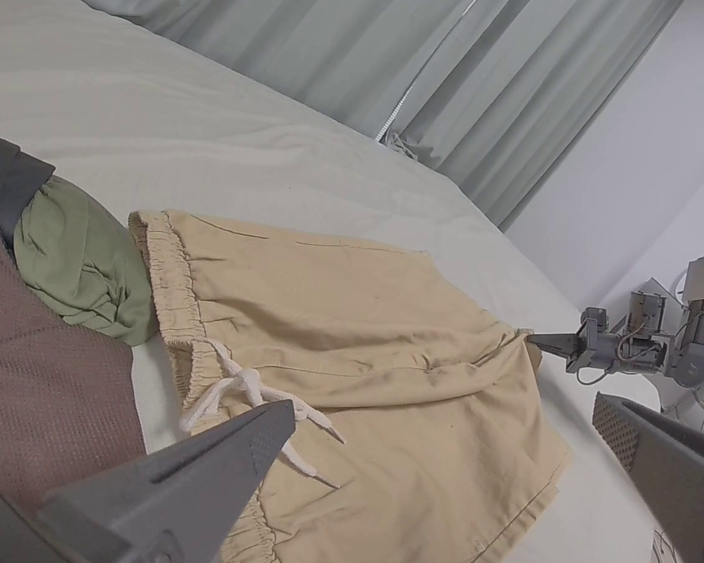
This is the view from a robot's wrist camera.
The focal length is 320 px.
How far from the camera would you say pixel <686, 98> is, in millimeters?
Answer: about 1179mm
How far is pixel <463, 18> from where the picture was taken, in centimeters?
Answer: about 98.2cm
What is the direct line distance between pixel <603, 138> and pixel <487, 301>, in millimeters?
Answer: about 2034mm
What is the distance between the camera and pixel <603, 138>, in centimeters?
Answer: about 162.8cm
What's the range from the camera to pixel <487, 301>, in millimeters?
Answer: about 606mm
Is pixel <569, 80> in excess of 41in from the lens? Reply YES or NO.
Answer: YES
